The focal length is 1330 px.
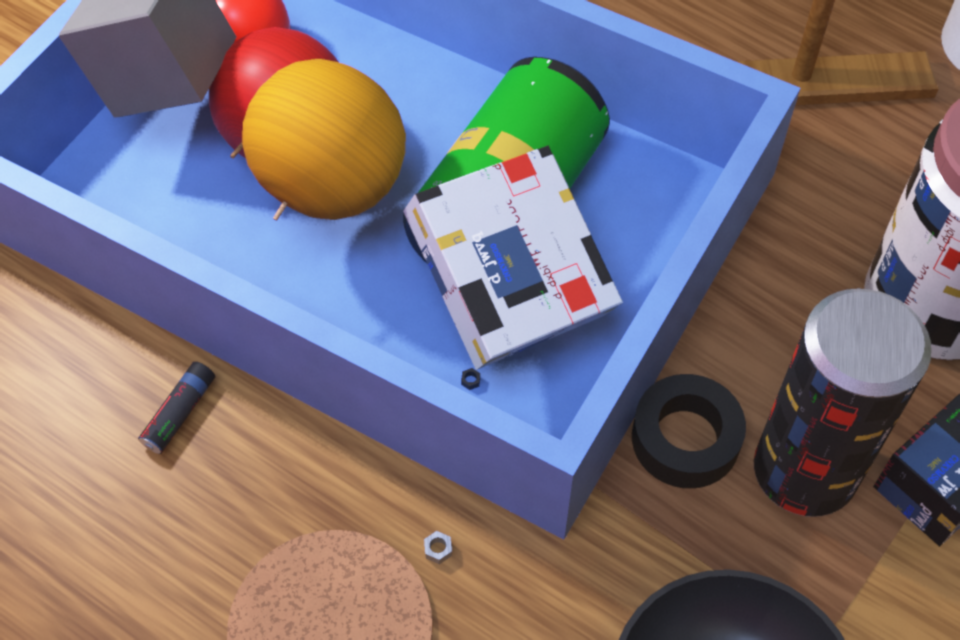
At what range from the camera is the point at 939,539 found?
650 mm

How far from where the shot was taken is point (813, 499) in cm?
64.1

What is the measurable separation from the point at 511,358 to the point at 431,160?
0.460 ft

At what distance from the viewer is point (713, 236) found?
2.168ft

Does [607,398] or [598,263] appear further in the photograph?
[598,263]

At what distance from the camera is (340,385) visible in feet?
2.141

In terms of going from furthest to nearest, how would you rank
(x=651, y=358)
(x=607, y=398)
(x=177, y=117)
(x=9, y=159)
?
(x=177, y=117), (x=9, y=159), (x=651, y=358), (x=607, y=398)

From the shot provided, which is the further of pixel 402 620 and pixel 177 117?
pixel 177 117

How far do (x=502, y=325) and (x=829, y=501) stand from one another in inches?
7.06

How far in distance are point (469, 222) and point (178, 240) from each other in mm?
193

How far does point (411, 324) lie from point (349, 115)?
12.8 cm

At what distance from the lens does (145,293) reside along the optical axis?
0.694 metres

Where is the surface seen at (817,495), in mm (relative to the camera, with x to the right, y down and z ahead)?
(161, 84, 637)

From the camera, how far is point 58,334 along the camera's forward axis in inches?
28.32

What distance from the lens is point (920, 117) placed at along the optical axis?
31.36 inches

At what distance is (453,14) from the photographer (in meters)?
0.792

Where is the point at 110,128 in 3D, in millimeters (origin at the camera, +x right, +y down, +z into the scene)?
(-219, -113, 789)
